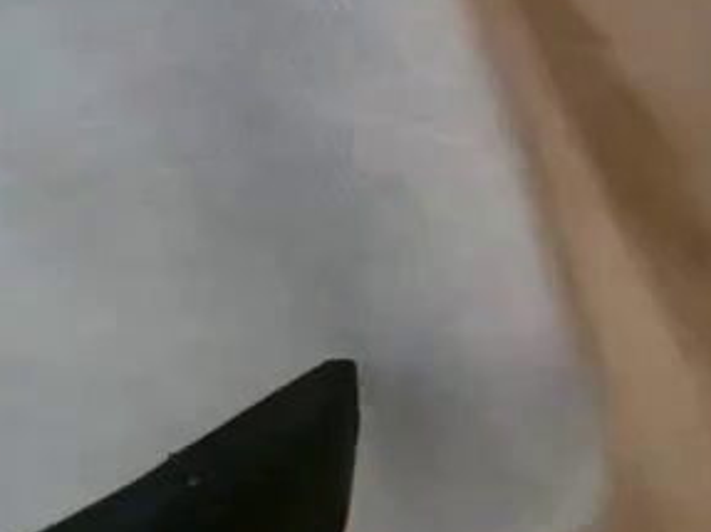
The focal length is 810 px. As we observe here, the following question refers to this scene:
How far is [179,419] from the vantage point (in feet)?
0.486

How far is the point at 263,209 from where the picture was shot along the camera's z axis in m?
0.130

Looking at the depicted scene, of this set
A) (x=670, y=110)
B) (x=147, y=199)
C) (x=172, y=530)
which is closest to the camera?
(x=172, y=530)

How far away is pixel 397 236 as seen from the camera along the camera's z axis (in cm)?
12.8

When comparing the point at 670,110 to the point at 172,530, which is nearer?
the point at 172,530

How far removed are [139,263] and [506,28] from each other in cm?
7.0

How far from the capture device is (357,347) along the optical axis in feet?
0.448

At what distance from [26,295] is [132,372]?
0.022 metres

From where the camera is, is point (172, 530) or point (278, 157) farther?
point (278, 157)

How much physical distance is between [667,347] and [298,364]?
0.062 metres

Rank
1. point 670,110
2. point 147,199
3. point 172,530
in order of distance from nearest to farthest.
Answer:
point 172,530 < point 670,110 < point 147,199

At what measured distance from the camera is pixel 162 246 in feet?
0.446

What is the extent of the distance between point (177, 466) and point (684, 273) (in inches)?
3.30

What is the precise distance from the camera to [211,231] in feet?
0.437

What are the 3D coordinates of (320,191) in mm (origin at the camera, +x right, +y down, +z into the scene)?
(-5, -12, 128)

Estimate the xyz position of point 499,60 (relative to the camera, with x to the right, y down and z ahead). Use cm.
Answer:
(2.1, -3.0, 11.5)

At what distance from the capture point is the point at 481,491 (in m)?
0.143

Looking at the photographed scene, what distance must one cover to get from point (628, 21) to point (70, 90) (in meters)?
0.084

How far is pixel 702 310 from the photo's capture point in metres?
0.123

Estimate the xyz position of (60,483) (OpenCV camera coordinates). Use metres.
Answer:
(-0.054, 0.040, 0.158)

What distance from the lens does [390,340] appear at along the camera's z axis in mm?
135

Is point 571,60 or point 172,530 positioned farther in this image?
point 571,60

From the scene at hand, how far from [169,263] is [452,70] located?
0.056 m
